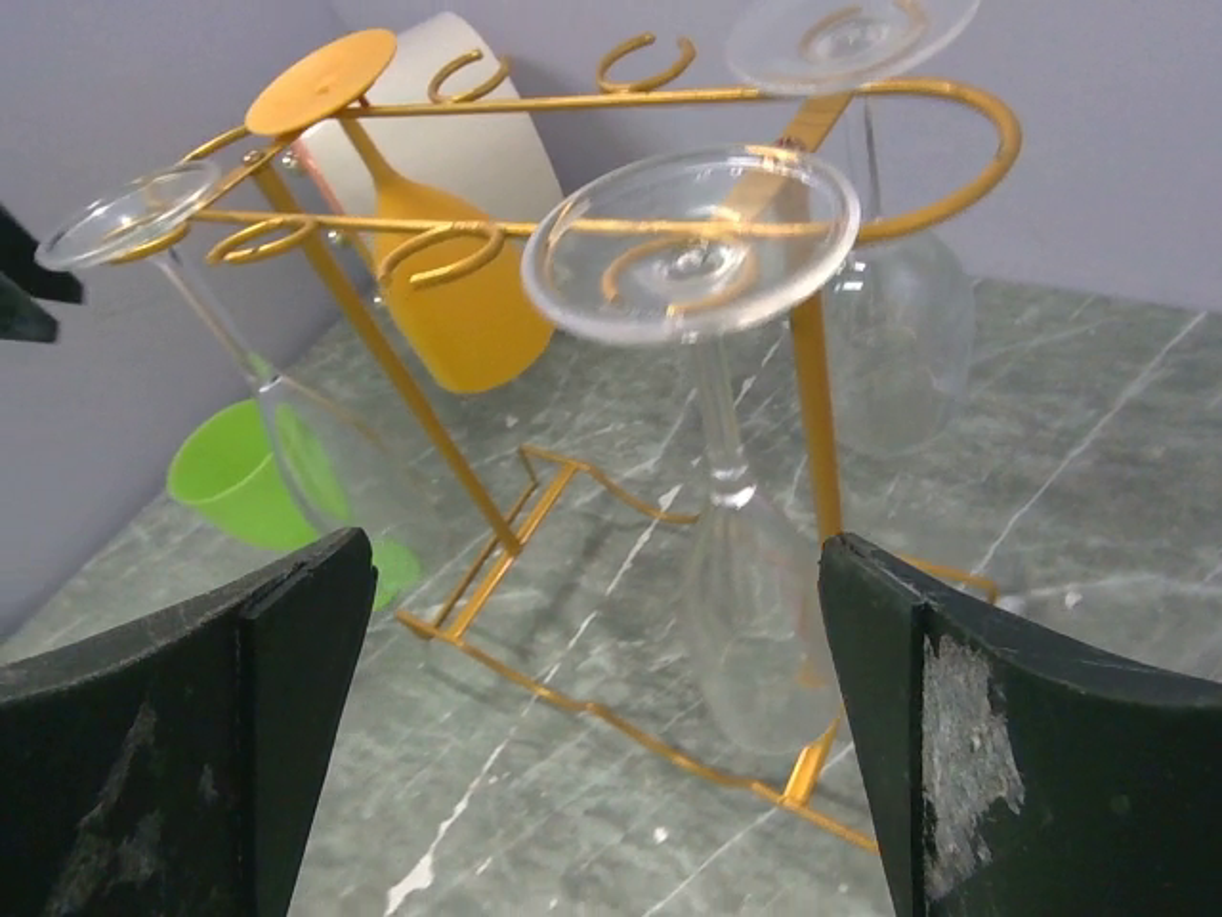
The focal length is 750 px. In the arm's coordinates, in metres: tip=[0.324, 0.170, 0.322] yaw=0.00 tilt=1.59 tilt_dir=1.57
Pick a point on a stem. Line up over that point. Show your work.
Stem: at (732, 486)
Where the gripper would land: (811, 874)
Gap right in the image: about 0.018 m (as if seen from straight overhead; perspective puts the point's pixel left of the landing spot)
Gap up in the image: about 0.046 m
Image right, in the arm's axes = (cos(yaw), sin(yaw)) = (cos(0.00), sin(0.00)) = (1.000, 0.000)
Image up, in the arm's axes = (-sin(yaw), cos(yaw)) = (0.000, 1.000)
Move = gap right * image right + gap up * image up = 0.018 * (1.000, 0.000) + 0.046 * (0.000, 1.000) = (0.018, 0.046) m
New position = tip + move = (0.324, 0.170) + (0.018, 0.046) = (0.342, 0.216) m
Length of the move = sqrt(0.018^2 + 0.046^2) = 0.049 m
Lined up to begin with (within 0.02 m)? 0.049 >= 0.02, so no
